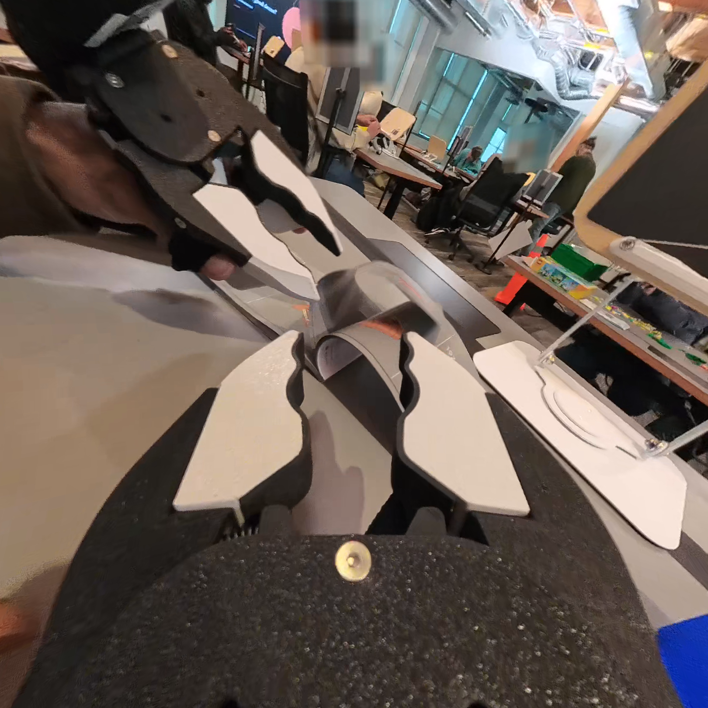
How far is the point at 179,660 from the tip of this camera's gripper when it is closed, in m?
0.118

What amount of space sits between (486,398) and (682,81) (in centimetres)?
734.6

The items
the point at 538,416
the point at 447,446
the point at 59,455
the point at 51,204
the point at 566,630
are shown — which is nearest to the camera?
the point at 566,630

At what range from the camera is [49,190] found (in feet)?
0.531

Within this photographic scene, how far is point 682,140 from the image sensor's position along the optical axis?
285 millimetres

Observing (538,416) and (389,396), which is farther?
(538,416)

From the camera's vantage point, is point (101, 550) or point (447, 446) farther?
point (447, 446)

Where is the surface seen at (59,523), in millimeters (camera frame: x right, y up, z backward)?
(-122, -70, -123)

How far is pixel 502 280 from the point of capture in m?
3.838

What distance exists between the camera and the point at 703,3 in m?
3.139

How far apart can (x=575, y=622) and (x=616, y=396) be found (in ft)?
7.516

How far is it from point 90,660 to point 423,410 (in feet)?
0.250

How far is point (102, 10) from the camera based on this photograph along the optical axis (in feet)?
0.365

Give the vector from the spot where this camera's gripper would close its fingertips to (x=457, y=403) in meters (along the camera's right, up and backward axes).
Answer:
(0.031, -0.023, 0.056)

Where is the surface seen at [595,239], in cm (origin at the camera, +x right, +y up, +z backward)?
(26.7, 12.6, -32.8)

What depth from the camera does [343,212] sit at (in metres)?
0.562

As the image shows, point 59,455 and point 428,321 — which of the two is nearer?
point 59,455

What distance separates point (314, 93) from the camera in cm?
169.5

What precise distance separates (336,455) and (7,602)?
14.3 cm

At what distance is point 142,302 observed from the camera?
223 mm

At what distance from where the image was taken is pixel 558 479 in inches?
2.68

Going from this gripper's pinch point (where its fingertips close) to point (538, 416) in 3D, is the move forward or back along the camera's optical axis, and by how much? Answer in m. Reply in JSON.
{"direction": "forward", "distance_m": 0.161}

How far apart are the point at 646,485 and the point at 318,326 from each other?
13.80 inches

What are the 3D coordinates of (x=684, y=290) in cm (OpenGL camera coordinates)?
(30.9, 6.0, -27.8)

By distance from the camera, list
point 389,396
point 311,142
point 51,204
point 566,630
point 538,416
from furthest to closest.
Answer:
point 311,142, point 538,416, point 389,396, point 51,204, point 566,630

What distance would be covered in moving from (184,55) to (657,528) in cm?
46.9

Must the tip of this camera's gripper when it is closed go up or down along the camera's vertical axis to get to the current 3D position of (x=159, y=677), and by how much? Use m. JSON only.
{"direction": "down", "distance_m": 0.050}
